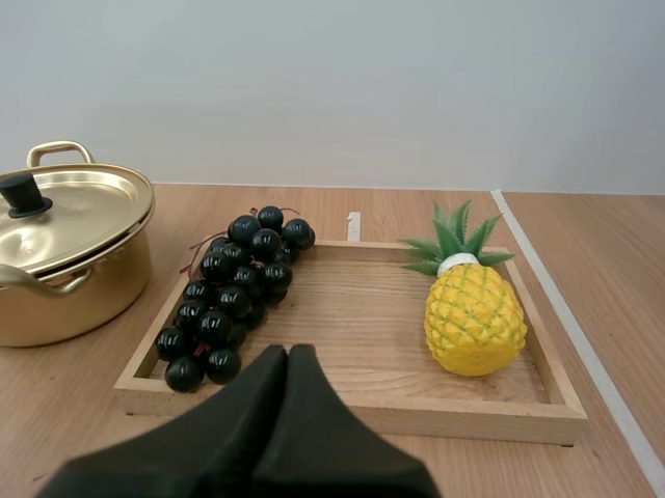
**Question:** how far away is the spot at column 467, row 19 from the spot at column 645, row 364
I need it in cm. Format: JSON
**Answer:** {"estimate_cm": 32.1}

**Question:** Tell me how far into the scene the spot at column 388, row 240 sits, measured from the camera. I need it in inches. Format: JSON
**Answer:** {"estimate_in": 15.5}

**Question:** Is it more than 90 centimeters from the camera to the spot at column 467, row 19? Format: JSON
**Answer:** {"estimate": false}

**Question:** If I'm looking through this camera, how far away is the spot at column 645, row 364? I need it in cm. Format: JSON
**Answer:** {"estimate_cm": 26.7}

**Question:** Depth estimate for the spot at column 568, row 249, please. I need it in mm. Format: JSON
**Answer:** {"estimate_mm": 376}

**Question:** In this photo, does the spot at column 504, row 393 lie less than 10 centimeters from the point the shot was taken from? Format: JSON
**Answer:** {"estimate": false}

